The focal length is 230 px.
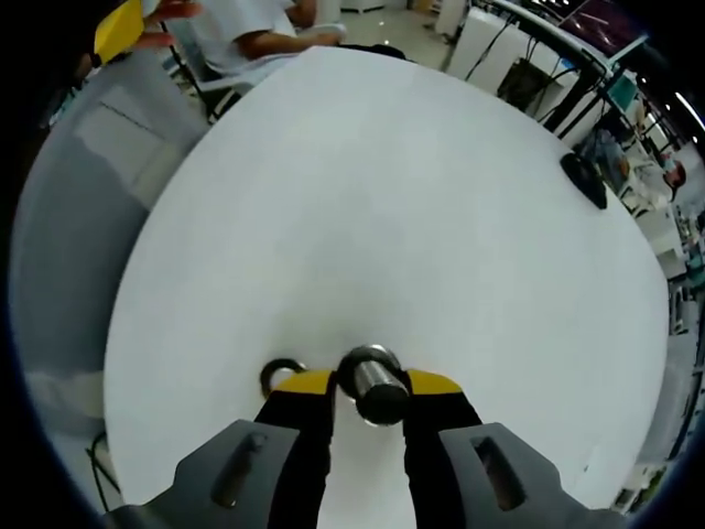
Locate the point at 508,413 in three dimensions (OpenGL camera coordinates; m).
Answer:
(0.113, -0.111, -0.127)

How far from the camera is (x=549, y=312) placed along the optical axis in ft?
0.493

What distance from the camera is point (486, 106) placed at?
0.720 feet

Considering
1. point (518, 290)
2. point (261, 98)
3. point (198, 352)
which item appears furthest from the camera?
point (261, 98)

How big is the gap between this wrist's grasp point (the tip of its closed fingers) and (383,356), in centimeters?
1.5

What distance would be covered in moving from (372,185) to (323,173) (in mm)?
39

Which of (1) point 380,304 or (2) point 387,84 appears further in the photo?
(2) point 387,84

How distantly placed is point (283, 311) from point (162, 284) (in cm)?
11.0

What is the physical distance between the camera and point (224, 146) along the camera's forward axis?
0.173 m

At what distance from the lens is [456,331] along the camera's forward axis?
14.2cm

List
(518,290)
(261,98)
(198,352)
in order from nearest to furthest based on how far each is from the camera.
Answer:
(198,352) → (518,290) → (261,98)

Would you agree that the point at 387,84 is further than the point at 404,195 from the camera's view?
Yes

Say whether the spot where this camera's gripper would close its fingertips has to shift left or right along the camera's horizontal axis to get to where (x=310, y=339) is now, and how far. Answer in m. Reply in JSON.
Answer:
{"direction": "left", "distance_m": 0.034}

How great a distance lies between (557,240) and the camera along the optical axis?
171mm

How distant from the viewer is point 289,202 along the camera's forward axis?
159 mm

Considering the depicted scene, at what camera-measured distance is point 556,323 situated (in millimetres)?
148

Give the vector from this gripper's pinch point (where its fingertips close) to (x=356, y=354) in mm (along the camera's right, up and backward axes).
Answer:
(-6, 12, -5)

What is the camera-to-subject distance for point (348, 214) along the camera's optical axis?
0.159m

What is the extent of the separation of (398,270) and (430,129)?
0.490ft

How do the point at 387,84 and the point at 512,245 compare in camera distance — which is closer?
the point at 512,245

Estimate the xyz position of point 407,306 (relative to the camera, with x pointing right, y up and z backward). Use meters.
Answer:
(0.030, -0.024, -0.145)

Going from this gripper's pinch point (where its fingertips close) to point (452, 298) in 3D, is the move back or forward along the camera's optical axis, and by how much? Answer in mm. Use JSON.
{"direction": "forward", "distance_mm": 23}

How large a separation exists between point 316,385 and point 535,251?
0.200 metres

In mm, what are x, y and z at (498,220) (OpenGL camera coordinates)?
(115, 41, -168)

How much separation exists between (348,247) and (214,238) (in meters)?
0.101

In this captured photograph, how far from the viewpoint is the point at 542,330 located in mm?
146

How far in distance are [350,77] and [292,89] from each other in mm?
72
